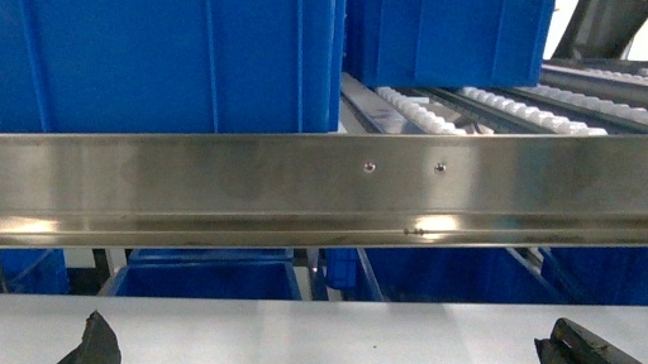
Q: How far must I push the gripper forward so the fingertips line up with the large blue bin near (79, 23)?
A: 32.7 cm.
Q: The large blue bin near (79, 23): left or right of the hand?
A: Left.
Q: To aim straight at the large blue bin near (79, 23), how far up or down in the gripper's own frame should the gripper travel?
A: Up: 1.2 cm.
